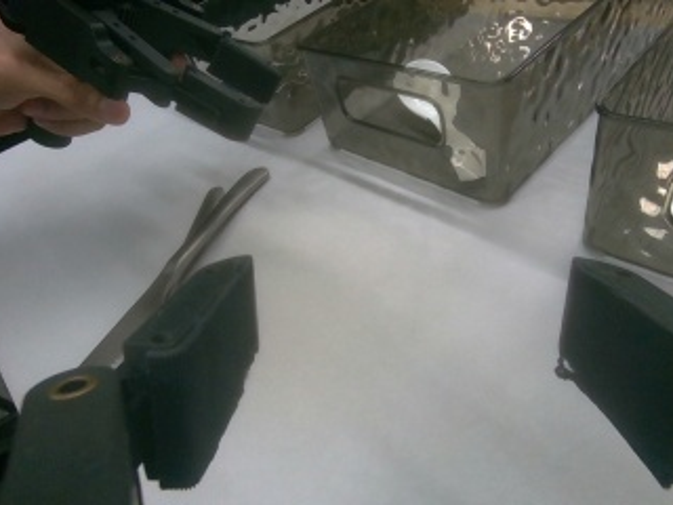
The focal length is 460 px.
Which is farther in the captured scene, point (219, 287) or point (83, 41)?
point (83, 41)

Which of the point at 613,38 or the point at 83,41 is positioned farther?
the point at 613,38

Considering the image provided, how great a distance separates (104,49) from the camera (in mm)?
215

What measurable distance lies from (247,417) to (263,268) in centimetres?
9.2

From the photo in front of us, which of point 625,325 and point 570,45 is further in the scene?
point 570,45

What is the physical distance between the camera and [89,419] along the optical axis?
0.195 ft

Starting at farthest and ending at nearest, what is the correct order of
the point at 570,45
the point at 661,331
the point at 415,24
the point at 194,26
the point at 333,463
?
the point at 415,24
the point at 194,26
the point at 570,45
the point at 333,463
the point at 661,331

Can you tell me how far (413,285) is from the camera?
235mm

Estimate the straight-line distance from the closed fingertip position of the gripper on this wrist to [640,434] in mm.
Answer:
57

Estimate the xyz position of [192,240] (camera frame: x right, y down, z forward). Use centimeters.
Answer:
(-8.9, -0.7, 29.3)

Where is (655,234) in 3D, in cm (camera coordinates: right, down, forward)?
(13.8, -0.8, 18.8)

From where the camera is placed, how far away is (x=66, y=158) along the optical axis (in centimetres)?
44.2

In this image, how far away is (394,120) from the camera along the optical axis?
27.1cm

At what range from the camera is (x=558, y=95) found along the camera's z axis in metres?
0.246

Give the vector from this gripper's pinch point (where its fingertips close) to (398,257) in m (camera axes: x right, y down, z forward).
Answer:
(0.018, -0.004, 0.139)

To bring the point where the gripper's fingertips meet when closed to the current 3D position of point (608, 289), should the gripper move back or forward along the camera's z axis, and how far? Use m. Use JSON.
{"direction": "back", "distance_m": 0.032}

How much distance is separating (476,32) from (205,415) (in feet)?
1.441

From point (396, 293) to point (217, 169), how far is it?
199 mm

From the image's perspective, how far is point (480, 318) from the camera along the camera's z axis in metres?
0.211

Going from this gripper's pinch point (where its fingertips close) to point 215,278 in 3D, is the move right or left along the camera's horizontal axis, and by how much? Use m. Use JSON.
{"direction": "left", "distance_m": 0.040}

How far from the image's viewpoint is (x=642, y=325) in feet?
0.236

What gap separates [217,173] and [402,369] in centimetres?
22.8

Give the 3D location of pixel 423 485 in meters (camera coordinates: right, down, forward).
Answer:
(0.033, 0.087, 0.168)

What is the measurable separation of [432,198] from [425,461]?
15.6 cm

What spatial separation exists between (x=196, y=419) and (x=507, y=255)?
7.74 inches

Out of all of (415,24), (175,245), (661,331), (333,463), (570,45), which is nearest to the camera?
(661,331)

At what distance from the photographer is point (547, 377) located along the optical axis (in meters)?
0.183
